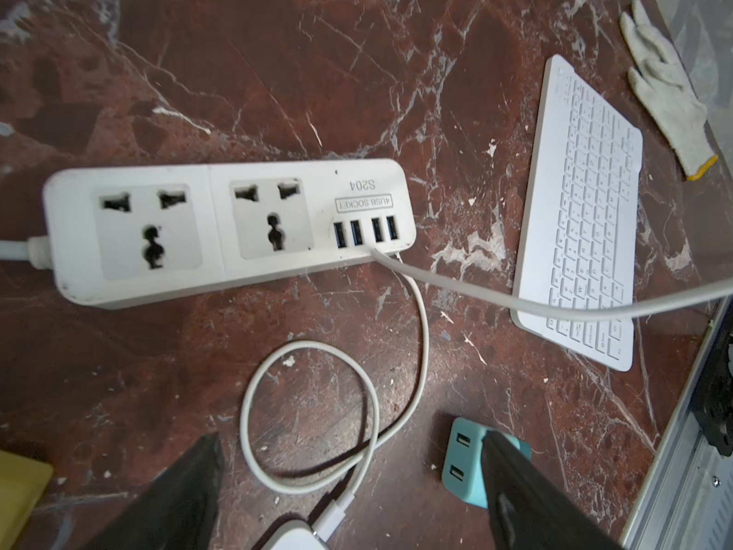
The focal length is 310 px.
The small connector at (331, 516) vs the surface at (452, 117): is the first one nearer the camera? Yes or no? yes
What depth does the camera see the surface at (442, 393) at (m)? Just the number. 0.208
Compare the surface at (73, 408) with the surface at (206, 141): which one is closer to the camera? surface at (73, 408)
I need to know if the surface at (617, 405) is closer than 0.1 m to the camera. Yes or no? no
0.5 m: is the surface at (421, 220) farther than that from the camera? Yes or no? no
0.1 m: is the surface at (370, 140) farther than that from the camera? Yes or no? yes
